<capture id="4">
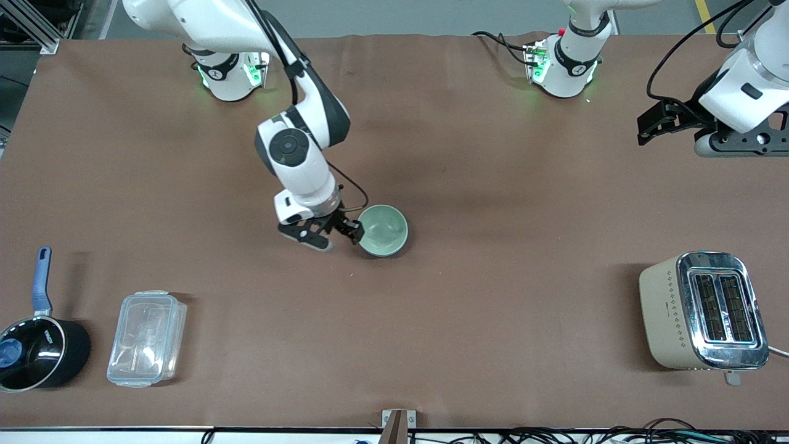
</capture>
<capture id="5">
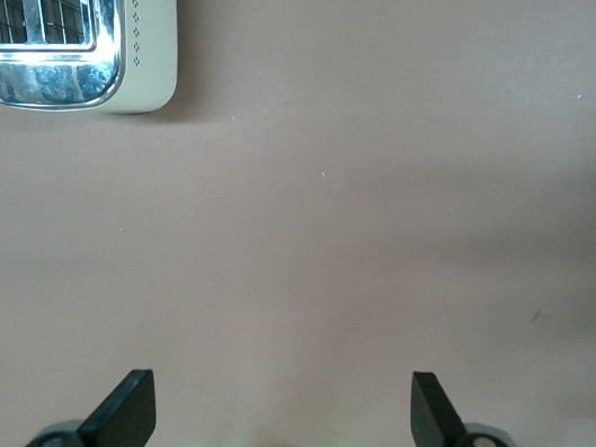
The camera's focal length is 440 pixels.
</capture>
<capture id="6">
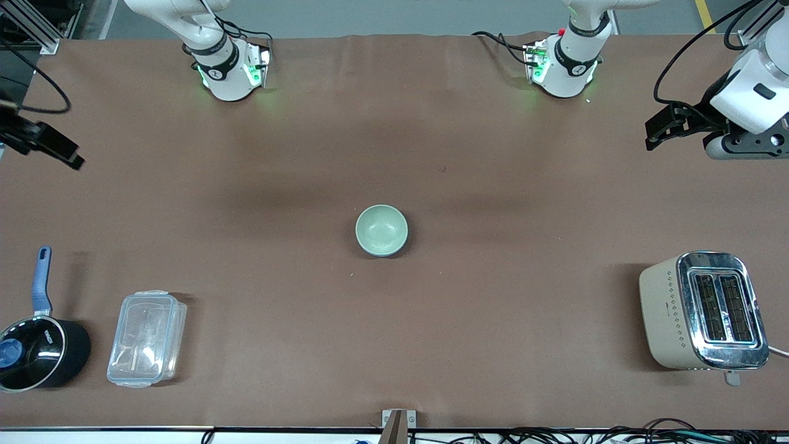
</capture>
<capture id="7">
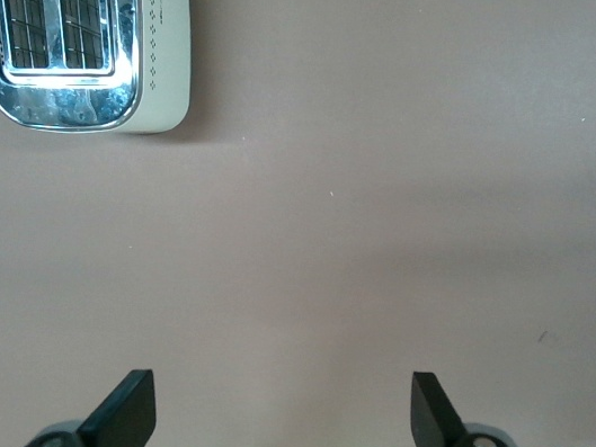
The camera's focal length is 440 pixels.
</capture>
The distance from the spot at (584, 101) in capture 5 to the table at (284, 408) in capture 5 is 60.5 cm.
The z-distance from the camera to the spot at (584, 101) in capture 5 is 55.3 cm.
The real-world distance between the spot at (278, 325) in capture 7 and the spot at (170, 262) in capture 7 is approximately 18.1 cm.
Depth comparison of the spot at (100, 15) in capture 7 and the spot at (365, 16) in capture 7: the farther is the spot at (365, 16) in capture 7.
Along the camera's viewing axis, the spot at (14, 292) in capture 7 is 65.5 cm out.
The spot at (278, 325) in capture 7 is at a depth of 64.0 cm.
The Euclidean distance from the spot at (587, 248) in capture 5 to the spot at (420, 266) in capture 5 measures 23.3 cm.
